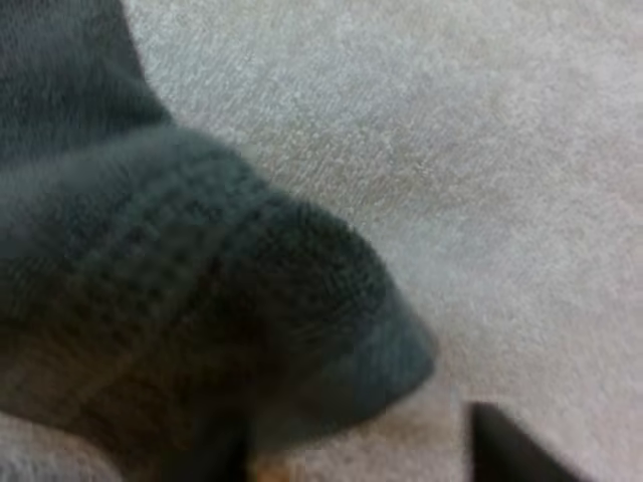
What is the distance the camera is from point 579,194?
29.7 cm

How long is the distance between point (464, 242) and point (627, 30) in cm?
14.0

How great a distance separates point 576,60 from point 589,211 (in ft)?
0.24

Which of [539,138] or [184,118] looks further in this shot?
[539,138]

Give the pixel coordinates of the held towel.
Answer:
[182, 282]

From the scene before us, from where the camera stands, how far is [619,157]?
30.4cm

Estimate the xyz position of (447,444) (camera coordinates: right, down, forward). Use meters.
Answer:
(0.052, 0.086, 0.272)

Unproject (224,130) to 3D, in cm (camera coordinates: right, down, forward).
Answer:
(-4.2, -4.9, 24.9)

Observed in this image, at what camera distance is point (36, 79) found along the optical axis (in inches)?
6.57

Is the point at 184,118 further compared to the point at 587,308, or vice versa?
the point at 587,308

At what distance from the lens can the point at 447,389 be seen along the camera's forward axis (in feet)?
0.90

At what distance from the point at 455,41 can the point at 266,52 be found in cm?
8.8

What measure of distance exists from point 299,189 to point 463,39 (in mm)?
105

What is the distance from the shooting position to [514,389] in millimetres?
283

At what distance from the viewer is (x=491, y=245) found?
0.28 m

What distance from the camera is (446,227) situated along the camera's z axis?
0.28 metres

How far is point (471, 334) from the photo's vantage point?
0.28 meters
